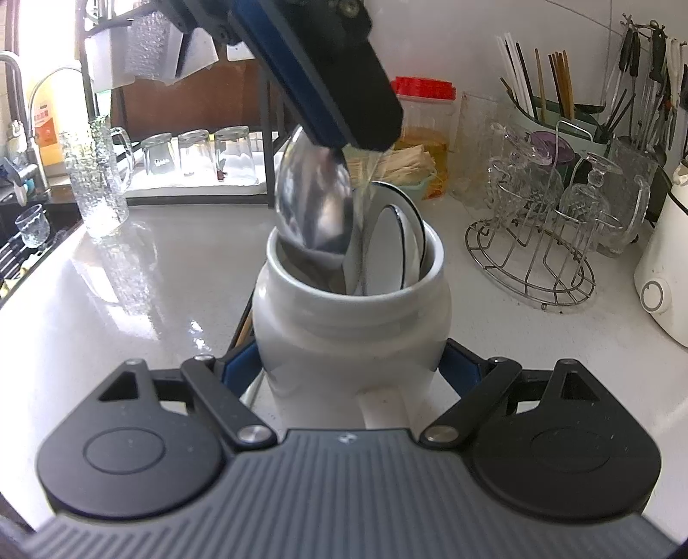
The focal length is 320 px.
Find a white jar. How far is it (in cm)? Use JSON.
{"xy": [330, 350], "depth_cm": 8.9}
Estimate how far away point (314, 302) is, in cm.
8.6
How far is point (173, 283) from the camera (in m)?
0.281
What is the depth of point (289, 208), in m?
0.096
